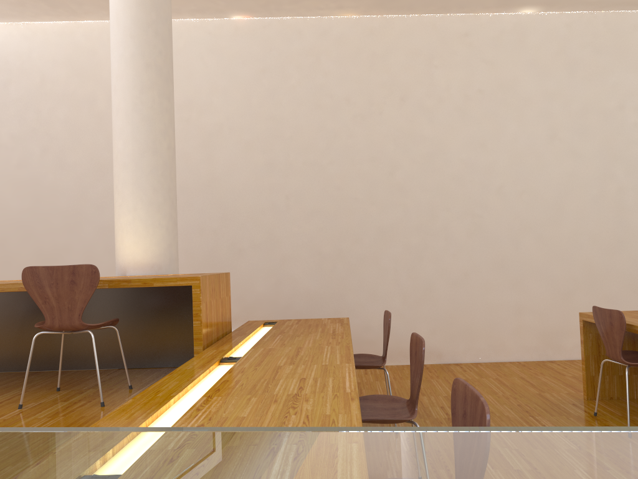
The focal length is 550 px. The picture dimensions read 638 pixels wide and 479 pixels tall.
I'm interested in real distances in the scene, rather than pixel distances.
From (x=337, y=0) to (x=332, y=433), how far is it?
16.4ft

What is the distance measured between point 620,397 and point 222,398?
3.21 meters

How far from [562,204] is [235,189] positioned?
10.5 ft

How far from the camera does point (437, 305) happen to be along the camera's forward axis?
211 inches

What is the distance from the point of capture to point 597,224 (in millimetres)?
5317

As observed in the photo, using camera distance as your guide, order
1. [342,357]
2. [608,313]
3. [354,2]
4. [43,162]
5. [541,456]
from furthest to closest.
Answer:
[43,162] > [354,2] > [608,313] > [342,357] > [541,456]

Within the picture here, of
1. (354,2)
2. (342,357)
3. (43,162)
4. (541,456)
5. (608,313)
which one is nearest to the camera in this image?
(541,456)

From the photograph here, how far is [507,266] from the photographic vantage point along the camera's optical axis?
5.34 metres

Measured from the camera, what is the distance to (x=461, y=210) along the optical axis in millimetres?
5376

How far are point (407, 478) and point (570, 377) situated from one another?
4.22 m

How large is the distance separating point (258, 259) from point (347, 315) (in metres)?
1.03

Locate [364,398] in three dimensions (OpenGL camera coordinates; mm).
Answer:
(209, -736, -2554)

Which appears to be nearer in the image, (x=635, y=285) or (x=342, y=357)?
(x=342, y=357)

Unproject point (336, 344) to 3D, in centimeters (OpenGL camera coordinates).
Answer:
(9, -54, -285)

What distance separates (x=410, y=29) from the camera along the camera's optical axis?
546cm

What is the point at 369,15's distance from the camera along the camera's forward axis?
216 inches

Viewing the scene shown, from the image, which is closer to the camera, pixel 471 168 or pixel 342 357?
pixel 342 357

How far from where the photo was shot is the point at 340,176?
543 cm

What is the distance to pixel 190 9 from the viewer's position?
533 cm

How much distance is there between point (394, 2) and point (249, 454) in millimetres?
5108

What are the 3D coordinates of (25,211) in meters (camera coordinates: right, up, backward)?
(-2.95, 0.28, -5.55)

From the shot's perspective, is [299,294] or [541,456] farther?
[299,294]

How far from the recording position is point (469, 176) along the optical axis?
5.38 meters
